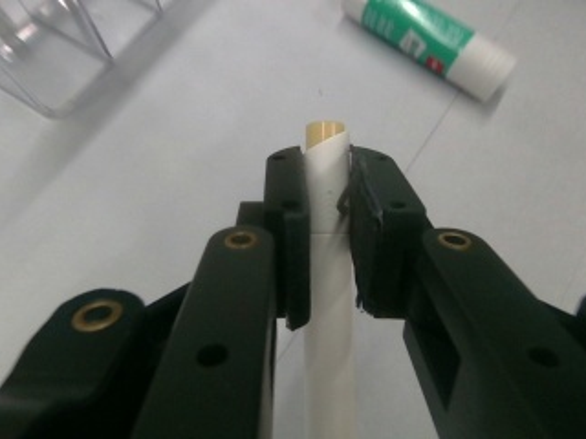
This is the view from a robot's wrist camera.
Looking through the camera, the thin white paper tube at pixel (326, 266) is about 111 millimetres away.
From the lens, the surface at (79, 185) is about 186 millimetres away.
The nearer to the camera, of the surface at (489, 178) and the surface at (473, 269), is the surface at (473, 269).
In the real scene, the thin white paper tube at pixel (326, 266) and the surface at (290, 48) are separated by 152 millimetres, point to point.
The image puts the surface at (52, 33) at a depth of 208 millimetres.
